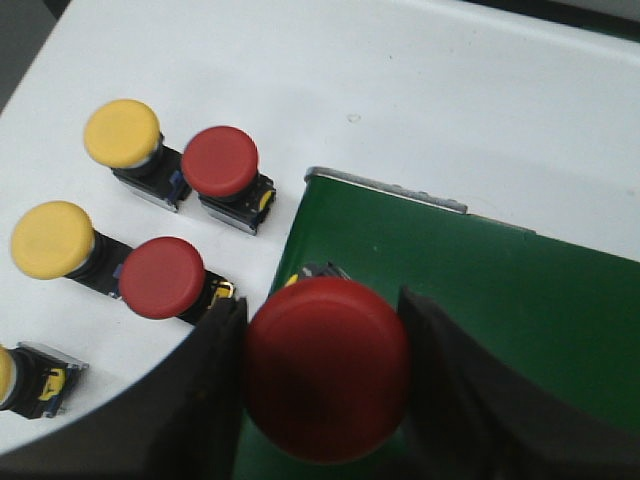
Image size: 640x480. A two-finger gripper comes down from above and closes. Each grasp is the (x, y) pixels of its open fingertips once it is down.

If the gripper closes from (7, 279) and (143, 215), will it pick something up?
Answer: Yes

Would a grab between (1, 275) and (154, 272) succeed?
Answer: No

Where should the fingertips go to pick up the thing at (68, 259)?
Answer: [[43, 307], [113, 205]]

